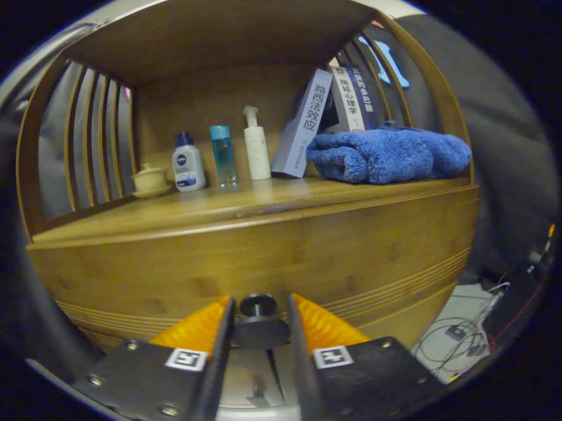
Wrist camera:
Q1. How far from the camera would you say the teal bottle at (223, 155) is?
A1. 40.3 centimeters

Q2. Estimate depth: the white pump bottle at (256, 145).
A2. 42.0 centimeters

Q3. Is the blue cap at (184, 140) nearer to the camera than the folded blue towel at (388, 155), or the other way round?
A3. the folded blue towel

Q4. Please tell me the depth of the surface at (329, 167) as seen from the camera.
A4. 24.0 centimeters

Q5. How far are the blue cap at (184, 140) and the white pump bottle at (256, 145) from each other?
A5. 15.4 centimeters

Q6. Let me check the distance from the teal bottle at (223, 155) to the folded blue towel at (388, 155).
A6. 33.1 centimeters

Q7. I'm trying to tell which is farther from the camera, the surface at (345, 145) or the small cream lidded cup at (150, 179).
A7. the small cream lidded cup at (150, 179)

